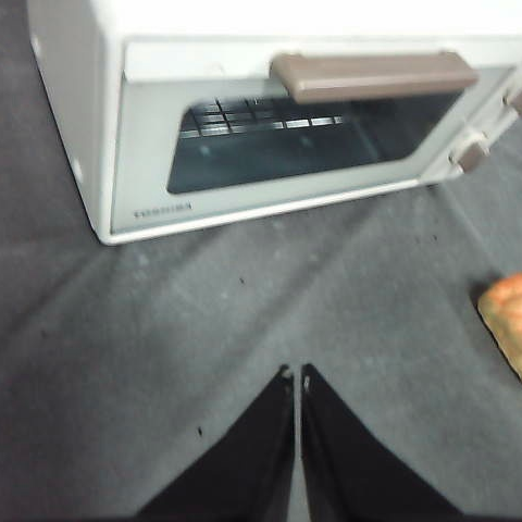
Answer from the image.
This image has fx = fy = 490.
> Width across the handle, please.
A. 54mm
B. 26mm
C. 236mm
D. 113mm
B.
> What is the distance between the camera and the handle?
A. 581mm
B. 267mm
B.
